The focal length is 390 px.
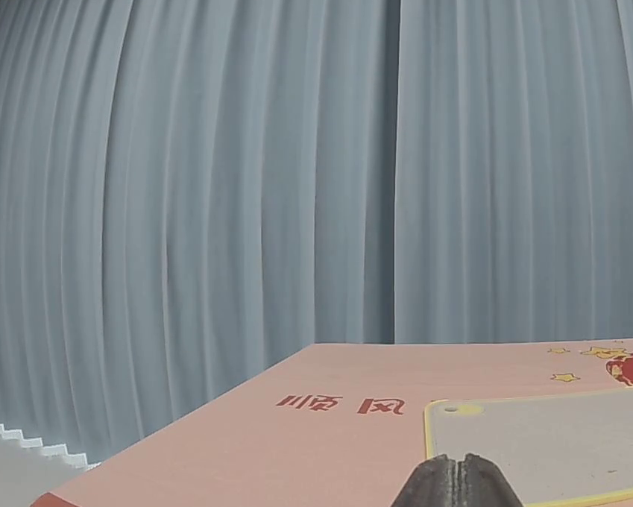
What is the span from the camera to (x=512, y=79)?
1.084m

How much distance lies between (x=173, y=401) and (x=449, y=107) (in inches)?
57.28

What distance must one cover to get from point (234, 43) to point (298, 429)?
1.466 meters

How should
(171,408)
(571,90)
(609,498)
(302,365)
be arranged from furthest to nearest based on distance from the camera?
(171,408) → (571,90) → (302,365) → (609,498)

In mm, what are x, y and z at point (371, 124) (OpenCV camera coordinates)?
(161, -410, 1202)

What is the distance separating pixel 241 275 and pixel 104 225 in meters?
0.693

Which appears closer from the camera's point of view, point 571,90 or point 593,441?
point 593,441

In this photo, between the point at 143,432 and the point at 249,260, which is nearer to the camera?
the point at 249,260

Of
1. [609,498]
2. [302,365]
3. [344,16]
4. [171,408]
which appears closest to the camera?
[609,498]

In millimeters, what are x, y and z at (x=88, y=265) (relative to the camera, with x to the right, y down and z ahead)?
(-984, 42, 1643)

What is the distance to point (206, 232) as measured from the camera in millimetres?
1426

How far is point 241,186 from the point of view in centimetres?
139.3

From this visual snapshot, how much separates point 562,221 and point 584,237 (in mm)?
87

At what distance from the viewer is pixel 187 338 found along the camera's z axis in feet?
4.779

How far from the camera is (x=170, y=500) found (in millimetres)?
239

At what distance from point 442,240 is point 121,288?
126.1cm

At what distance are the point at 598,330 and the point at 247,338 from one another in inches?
46.10

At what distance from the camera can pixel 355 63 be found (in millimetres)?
1248

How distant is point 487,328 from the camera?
1.123 metres

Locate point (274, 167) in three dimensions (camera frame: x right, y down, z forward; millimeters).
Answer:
(-149, -288, 1341)

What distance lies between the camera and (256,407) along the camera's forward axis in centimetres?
41.8

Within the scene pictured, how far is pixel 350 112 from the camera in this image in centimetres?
124.5
